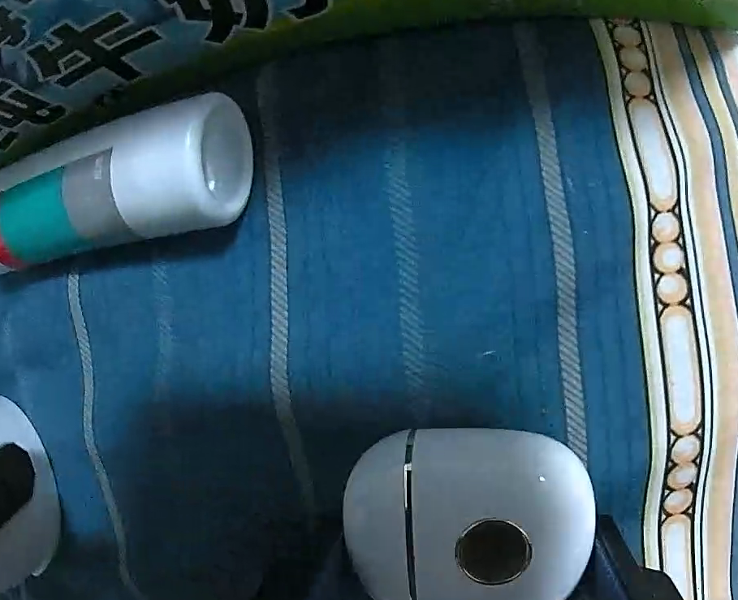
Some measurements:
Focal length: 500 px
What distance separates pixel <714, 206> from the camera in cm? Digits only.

9.1

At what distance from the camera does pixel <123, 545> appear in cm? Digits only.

11.4

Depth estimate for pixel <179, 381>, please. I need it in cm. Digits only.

11.2

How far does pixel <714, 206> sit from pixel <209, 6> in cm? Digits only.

11.6

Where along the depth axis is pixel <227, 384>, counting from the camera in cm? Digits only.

10.9

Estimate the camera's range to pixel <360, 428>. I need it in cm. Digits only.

10.3

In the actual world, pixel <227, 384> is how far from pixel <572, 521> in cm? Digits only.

7.8

